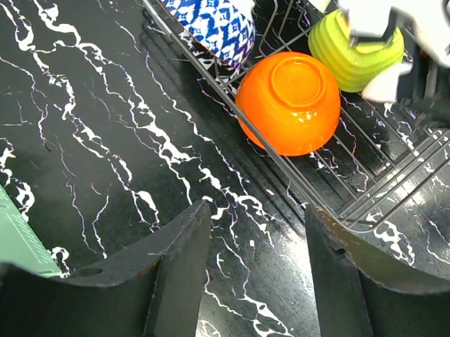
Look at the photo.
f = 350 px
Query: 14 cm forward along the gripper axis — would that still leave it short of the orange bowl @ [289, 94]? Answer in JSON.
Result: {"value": true}
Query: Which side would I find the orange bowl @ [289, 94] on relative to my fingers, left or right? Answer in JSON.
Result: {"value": "right"}
